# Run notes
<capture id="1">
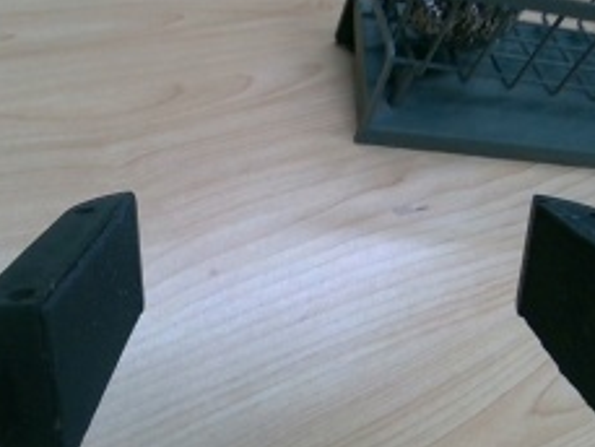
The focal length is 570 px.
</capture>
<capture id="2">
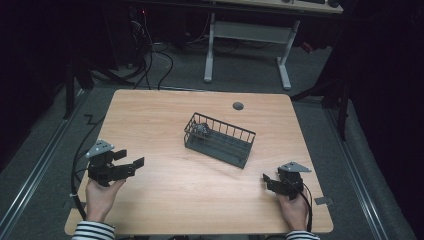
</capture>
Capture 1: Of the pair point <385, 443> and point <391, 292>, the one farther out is point <391, 292>.
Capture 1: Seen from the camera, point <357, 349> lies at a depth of 242 mm.
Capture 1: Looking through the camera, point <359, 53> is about 323 mm away.
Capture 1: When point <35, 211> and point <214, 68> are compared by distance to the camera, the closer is point <35, 211>.
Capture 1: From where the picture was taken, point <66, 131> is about 267 mm away.
